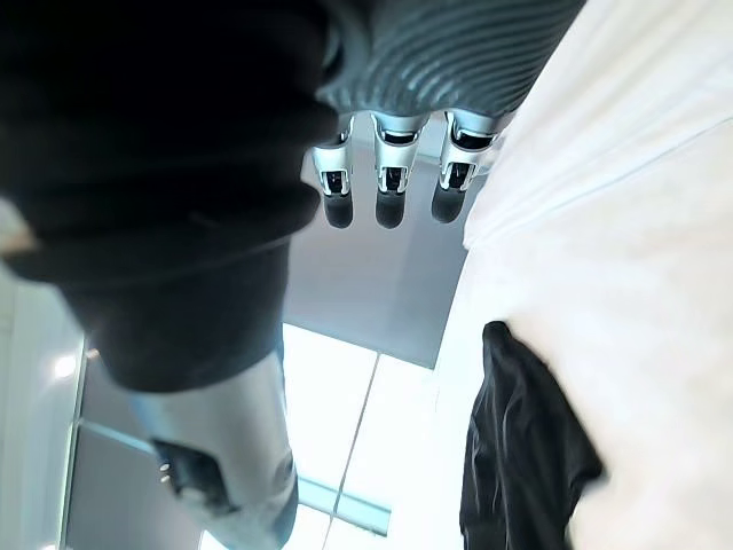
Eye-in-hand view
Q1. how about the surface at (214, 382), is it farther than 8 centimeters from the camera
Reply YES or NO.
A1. NO.

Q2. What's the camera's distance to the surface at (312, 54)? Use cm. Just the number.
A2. 5.1

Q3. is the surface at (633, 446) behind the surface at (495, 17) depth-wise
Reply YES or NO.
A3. YES.

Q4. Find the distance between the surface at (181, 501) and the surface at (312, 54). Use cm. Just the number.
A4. 8.4

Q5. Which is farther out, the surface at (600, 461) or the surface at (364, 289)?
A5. surface at (364, 289)

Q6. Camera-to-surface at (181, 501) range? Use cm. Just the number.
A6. 6.9

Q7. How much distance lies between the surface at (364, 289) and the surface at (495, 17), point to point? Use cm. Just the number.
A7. 167.7

